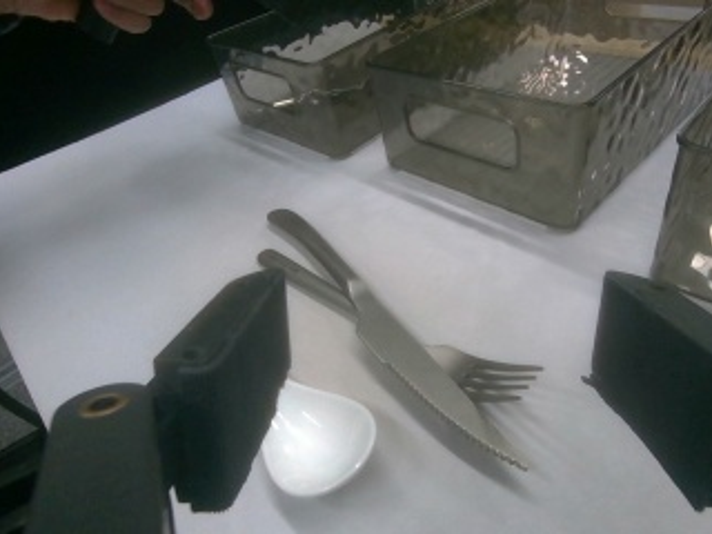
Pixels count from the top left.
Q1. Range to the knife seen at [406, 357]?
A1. 21.9 cm

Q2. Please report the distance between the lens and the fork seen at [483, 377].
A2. 20.9 cm

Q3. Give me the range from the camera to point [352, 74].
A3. 34.7 cm

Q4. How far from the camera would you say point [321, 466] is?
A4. 19.8 cm

